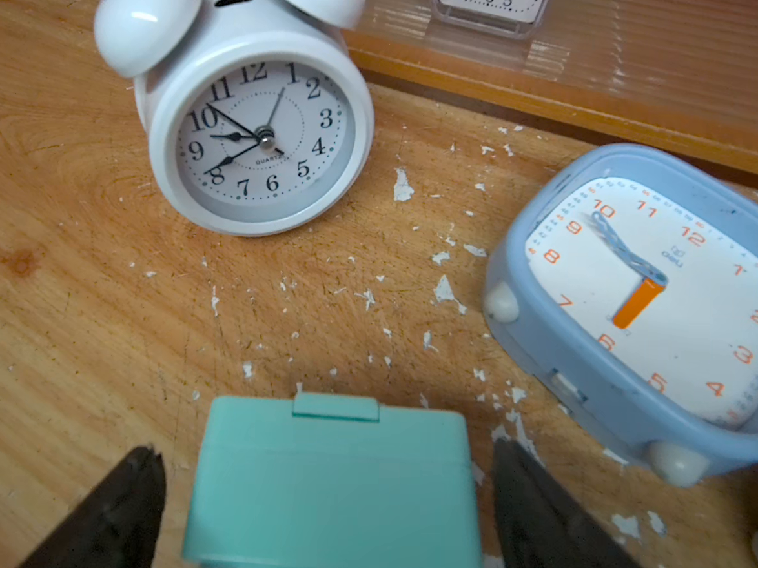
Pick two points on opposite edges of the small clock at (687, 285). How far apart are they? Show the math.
Real size: about 9.7 cm
Edges: (591, 433), (745, 198)
Size in pixels = sqrt((745 - 591)^2 + (433 - 198)^2) = 281 px
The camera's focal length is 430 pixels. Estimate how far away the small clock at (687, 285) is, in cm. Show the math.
Distance from the camera = focal length * real size / size in pixels = 430 * 9.7 / 281 = 14.8 cm
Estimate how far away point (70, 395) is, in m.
0.162
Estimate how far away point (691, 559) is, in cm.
13.1
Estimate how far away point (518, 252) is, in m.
0.144
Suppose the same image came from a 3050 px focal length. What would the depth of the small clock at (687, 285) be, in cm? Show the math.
Distance from the camera = focal length * real size / size in pixels = 3050 * 9.7 / 281 = 105.3 cm
